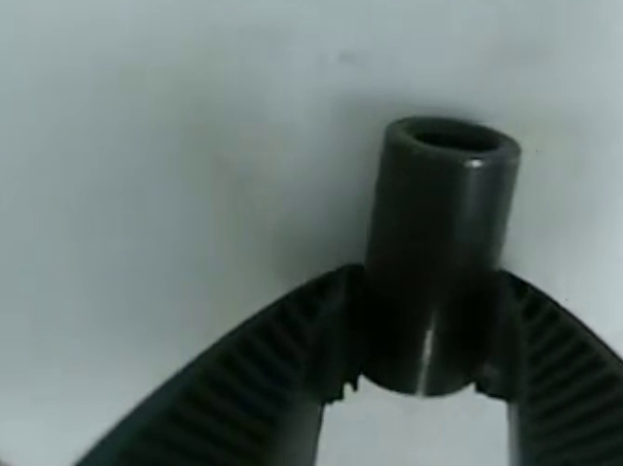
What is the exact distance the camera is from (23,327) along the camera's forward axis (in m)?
0.134

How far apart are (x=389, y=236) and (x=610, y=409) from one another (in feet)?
0.112

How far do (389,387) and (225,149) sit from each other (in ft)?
0.129

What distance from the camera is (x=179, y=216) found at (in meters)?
0.122

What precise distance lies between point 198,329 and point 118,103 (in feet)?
0.115

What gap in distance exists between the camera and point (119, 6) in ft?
0.368

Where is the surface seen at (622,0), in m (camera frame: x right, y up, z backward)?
(0.038, 0.029, -0.099)

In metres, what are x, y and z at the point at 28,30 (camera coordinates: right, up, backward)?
(-0.037, 0.027, -0.116)

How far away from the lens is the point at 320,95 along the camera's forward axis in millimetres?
111

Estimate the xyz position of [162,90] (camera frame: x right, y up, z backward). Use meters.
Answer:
(-0.020, 0.019, -0.115)

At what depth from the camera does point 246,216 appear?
0.120 m

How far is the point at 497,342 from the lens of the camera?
0.110 meters

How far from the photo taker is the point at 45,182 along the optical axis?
12.4 cm

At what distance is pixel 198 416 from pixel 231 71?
4.4cm

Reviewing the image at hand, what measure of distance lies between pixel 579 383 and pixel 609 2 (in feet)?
0.154

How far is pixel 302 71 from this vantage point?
0.111m

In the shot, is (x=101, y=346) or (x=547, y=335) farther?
(x=101, y=346)

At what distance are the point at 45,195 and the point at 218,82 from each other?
0.031 metres

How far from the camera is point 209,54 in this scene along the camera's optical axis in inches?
4.42
